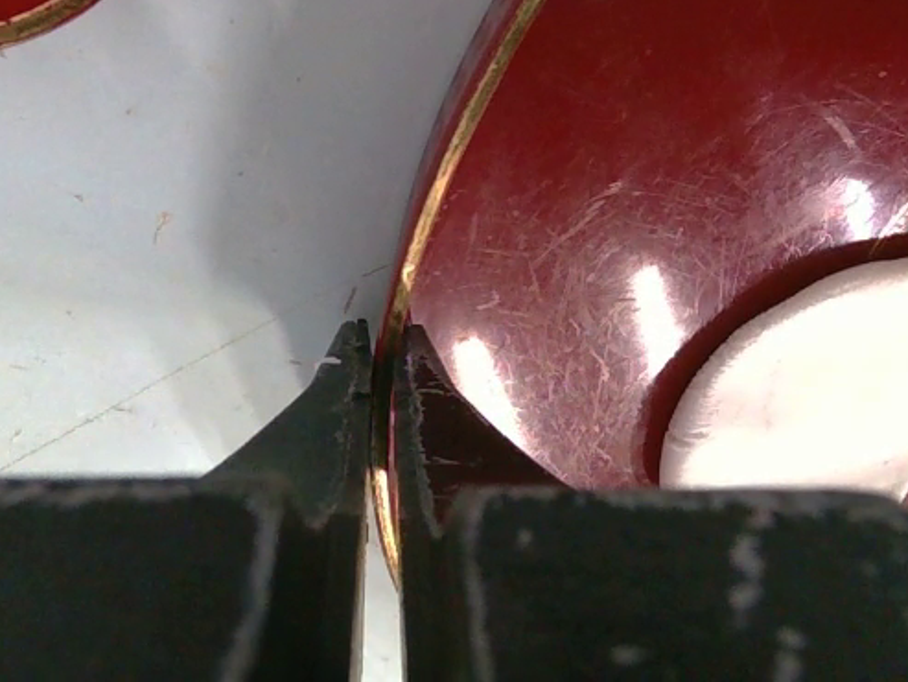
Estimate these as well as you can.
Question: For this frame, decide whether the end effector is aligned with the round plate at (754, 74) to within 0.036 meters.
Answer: No.

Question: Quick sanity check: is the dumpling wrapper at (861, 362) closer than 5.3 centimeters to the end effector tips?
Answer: No.

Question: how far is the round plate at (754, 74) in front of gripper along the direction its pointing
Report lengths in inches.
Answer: 1.2 inches.

